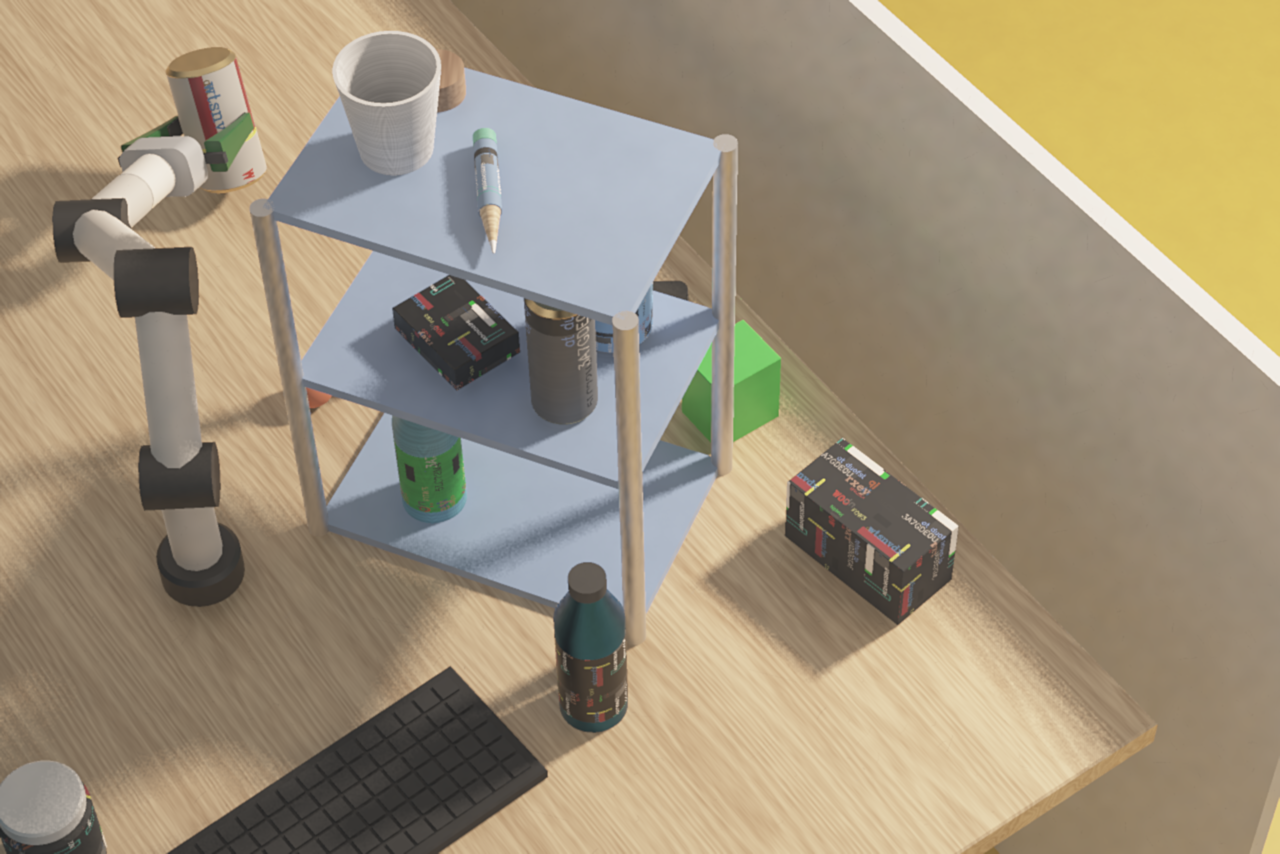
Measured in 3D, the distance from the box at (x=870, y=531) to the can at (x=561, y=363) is 1 foot.
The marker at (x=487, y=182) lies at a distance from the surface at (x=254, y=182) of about 2 feet.
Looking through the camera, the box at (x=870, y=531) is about 7 feet away.
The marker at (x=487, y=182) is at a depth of 7 feet.
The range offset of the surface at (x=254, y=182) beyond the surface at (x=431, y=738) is 1 foot.
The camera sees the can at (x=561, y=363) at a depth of 7 feet.
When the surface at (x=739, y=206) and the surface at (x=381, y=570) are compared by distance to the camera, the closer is the surface at (x=381, y=570).
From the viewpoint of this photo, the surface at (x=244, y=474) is 8 feet away.
